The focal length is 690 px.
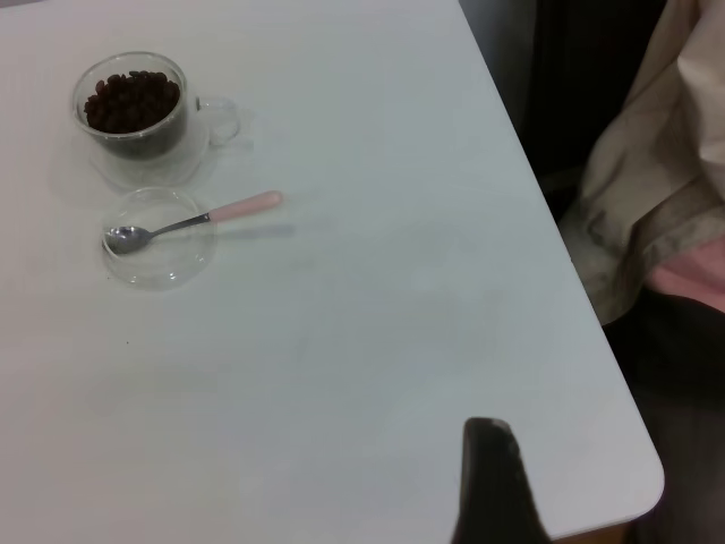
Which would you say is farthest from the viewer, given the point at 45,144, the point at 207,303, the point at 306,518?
the point at 45,144

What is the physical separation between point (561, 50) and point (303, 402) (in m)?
0.477

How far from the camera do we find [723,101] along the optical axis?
1.950ft

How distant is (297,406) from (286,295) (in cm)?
9.0

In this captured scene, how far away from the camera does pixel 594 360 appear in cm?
49.3

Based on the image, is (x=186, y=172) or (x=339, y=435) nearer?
(x=339, y=435)

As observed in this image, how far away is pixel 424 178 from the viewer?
0.580 metres

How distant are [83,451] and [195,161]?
25.4cm

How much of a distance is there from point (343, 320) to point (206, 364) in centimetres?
10.5

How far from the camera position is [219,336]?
513 millimetres

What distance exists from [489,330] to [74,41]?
0.489 meters

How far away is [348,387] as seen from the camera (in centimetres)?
48.9

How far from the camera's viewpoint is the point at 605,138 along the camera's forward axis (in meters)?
0.777

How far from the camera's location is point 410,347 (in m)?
0.503

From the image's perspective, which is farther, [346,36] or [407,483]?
[346,36]

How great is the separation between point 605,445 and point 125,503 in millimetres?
319

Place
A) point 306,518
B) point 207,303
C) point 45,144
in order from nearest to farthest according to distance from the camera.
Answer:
point 306,518
point 207,303
point 45,144

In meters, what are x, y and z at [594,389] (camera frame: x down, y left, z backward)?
(0.078, -0.165, -0.483)

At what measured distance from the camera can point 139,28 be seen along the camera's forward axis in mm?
681

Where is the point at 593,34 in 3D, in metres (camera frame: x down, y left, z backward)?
(-0.250, -0.243, -0.714)

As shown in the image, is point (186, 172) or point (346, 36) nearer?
point (186, 172)

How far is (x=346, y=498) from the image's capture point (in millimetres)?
451

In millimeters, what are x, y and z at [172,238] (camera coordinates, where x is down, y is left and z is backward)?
(-32, 148, -558)
